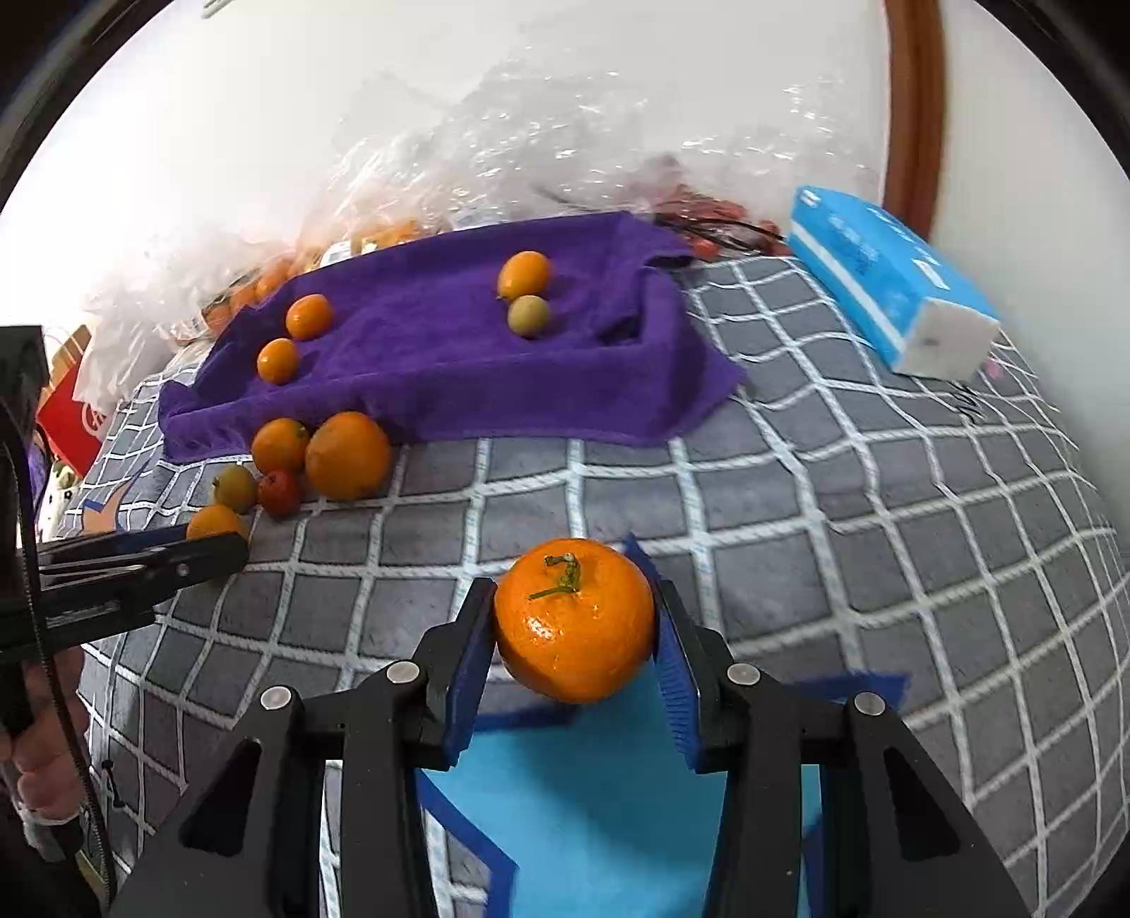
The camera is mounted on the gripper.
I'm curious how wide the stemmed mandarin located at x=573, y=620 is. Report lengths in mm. approximately 38 mm
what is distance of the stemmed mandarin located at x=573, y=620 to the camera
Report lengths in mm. approximately 93 mm
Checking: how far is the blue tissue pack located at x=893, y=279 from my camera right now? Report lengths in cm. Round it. approximately 17 cm
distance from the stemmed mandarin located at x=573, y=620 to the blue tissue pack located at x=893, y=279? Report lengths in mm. approximately 235 mm
